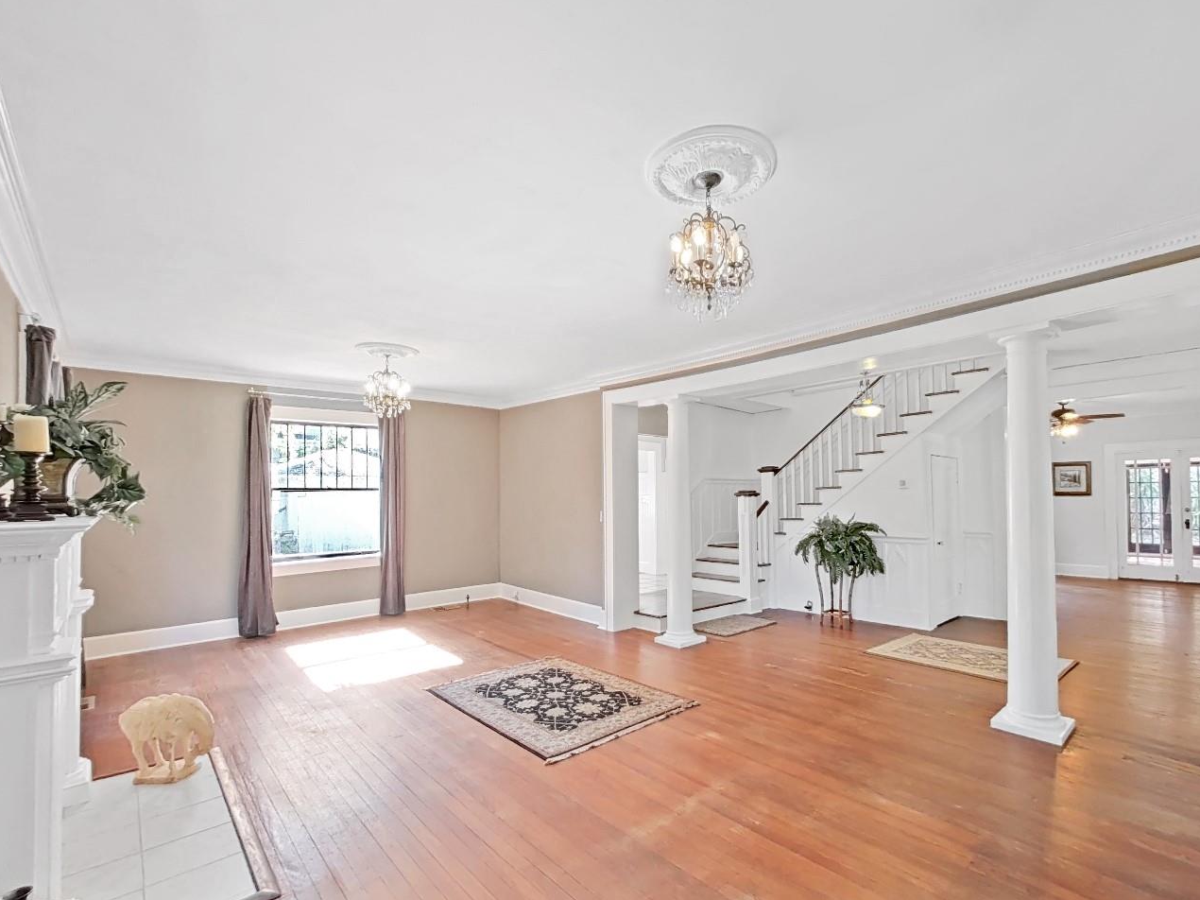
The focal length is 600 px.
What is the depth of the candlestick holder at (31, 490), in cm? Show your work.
Opposite edges: (30, 452), (30, 520)
True size ≈ 20.5 cm
Apparent size = 520 - 452 = 68 px
Depth = focal length · true size / apparent size = 600 · 20.5 / 68 = 180.9 cm
